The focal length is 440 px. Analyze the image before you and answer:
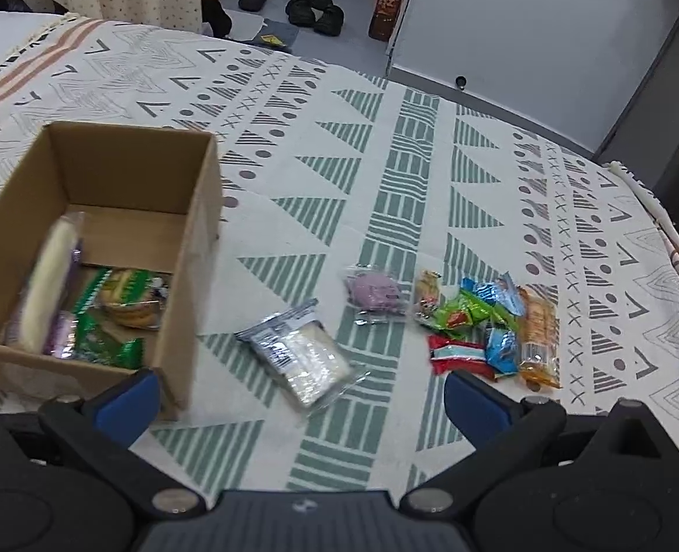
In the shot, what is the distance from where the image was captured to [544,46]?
128.4 cm

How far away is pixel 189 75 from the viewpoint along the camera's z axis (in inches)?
21.64

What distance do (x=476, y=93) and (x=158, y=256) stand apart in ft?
5.00

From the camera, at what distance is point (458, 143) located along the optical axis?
0.56 m

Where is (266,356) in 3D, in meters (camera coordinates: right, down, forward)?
(-0.051, 0.057, 0.301)

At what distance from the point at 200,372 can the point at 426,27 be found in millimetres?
1500

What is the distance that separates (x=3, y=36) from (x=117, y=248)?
626mm

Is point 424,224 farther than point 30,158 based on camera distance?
Yes

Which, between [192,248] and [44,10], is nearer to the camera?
[192,248]

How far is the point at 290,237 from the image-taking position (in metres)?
0.40

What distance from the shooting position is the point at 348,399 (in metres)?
0.32

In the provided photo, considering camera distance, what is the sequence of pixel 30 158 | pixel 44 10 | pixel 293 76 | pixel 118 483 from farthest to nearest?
pixel 44 10 → pixel 293 76 → pixel 30 158 → pixel 118 483

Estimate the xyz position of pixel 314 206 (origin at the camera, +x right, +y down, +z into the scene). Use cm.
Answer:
(-2.5, -7.0, 43.3)

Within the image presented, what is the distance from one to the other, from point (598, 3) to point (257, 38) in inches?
51.72

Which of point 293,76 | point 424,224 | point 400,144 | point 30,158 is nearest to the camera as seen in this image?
point 30,158

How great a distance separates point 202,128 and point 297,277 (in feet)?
0.80

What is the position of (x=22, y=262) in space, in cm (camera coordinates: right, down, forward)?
(-24.7, -1.0, 27.6)

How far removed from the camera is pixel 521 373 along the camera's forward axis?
0.36 metres

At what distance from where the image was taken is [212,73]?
561 mm

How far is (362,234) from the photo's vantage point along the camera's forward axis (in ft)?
1.40

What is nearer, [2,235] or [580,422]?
[580,422]

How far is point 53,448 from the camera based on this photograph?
7.4 cm

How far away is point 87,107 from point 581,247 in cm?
65.7
